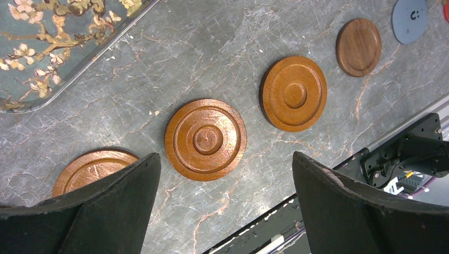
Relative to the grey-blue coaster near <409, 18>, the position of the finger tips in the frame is lower.
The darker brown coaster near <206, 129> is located 15.3 cm from the end effector's fingertips.
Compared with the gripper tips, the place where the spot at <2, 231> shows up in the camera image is lower.
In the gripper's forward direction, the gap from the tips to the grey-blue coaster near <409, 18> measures 31.1 cm.
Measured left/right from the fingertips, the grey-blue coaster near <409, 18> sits 31.5 cm right.
